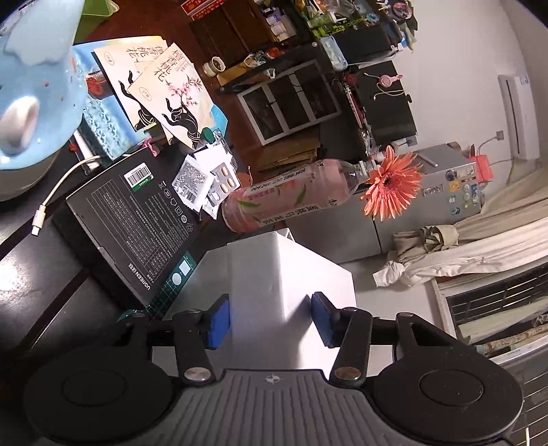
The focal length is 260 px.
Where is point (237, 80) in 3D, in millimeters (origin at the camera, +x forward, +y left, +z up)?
(1340, 220, 982)

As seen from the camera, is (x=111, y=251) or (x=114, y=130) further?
(x=114, y=130)

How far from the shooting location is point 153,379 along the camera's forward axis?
2.23 inches

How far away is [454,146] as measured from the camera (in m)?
1.470

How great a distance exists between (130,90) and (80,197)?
0.130m

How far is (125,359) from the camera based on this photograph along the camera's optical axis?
2.45 inches

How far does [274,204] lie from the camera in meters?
0.331

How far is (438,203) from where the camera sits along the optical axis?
139.2 cm

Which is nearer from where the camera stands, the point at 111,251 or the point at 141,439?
the point at 141,439

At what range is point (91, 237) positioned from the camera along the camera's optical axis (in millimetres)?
141

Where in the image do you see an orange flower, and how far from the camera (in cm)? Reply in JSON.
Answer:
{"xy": [390, 185], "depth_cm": 28.7}

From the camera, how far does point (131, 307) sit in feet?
0.586

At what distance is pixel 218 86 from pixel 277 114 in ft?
1.623

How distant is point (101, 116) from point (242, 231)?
248mm

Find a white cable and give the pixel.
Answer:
[39,218]

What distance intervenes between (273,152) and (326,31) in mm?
942

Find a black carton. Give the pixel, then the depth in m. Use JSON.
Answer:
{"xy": [130, 213], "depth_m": 0.174}

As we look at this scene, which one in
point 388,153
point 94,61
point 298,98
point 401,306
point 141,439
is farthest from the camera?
point 298,98

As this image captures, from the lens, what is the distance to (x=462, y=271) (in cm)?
123.7

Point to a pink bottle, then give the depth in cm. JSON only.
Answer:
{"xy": [291, 199], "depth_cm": 32.1}

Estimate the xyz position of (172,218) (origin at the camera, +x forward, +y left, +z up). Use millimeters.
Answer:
(215, 91, 19)

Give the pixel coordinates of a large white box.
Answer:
(274, 274)
